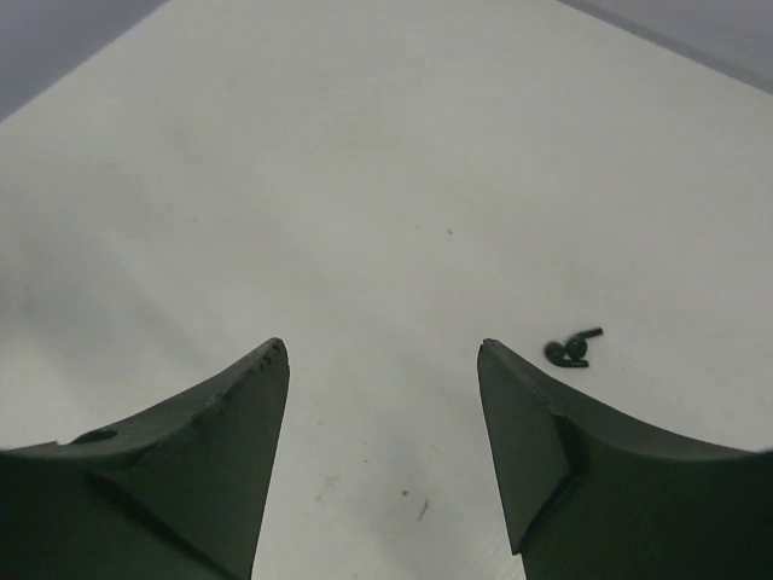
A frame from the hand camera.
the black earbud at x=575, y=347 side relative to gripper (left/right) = Right
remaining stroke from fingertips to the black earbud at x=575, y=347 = 0.107 m
